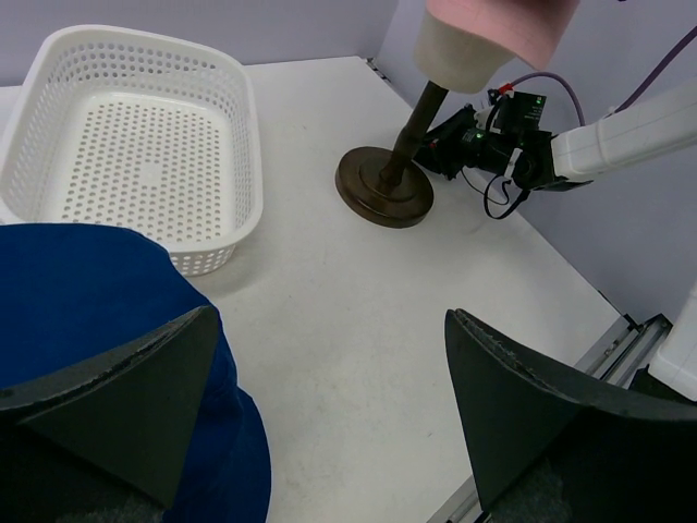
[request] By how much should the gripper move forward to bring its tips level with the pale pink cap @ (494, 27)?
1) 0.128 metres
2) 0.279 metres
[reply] 2)
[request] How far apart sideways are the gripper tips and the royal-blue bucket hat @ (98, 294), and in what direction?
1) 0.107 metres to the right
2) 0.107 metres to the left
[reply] 2)
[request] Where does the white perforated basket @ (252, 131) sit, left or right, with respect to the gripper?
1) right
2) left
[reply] 2)
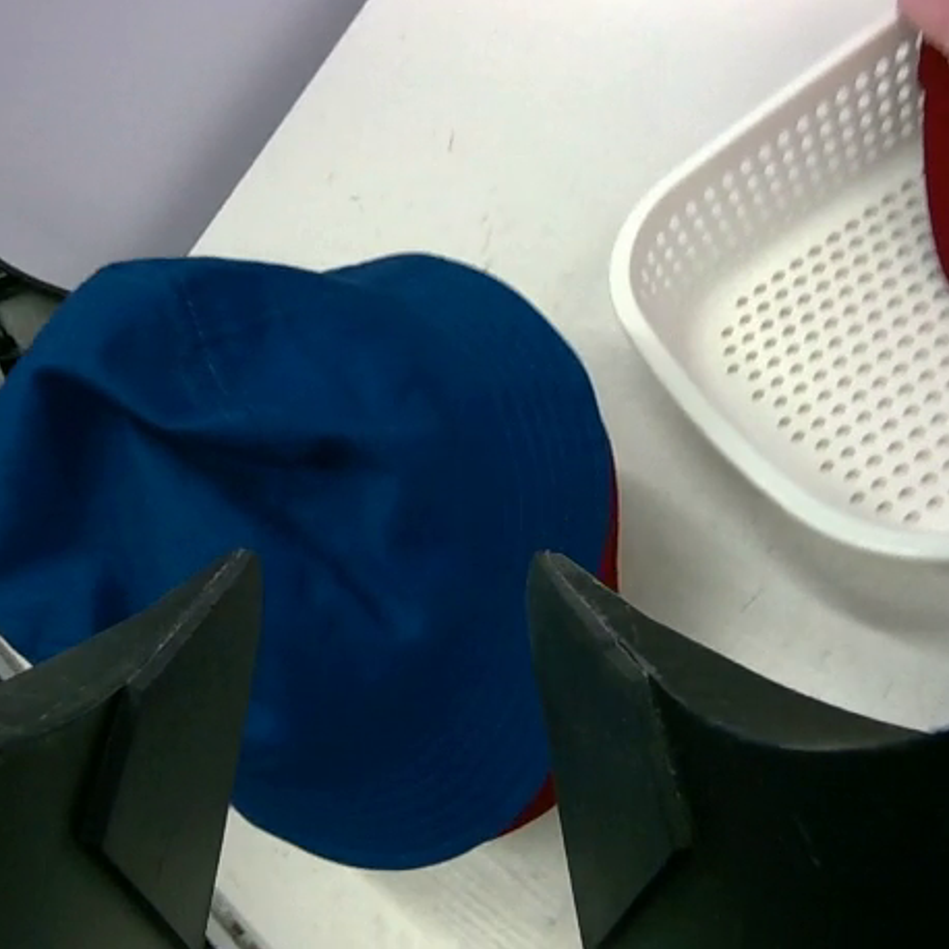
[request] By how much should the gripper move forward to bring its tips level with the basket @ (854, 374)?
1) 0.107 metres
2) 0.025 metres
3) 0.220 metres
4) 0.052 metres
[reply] 3)
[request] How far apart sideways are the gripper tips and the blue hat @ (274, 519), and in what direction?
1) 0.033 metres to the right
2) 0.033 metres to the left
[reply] 2)
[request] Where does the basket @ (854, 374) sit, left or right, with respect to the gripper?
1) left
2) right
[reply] 2)
